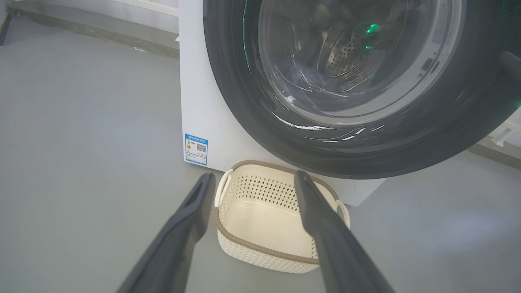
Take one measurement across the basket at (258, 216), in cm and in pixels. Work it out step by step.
Actual span ≈ 24.6 cm
Opposite edges: (243, 161), (274, 269)
Span in pixels = √((274 − 243)² + (269 − 161)²) = 112 px
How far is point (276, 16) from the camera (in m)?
0.356
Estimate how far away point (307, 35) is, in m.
0.381
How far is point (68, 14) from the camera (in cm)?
107.9
